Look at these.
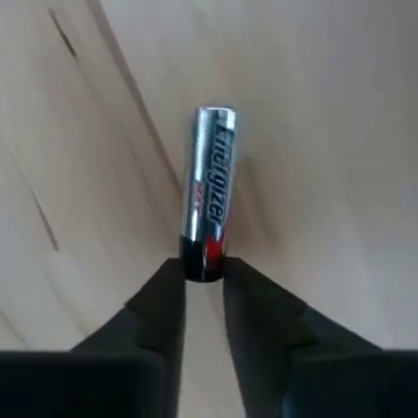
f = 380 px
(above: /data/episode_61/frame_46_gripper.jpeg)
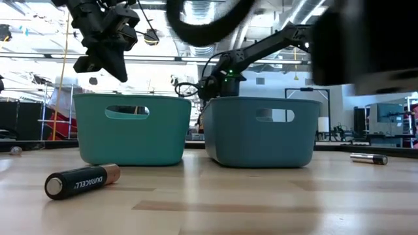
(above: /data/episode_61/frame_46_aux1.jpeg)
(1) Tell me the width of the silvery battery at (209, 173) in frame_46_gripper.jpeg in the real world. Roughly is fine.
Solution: 1cm
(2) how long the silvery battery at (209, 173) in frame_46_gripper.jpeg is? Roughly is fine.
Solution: 5cm
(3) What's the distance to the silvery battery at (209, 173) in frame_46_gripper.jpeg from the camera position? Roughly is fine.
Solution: 10cm
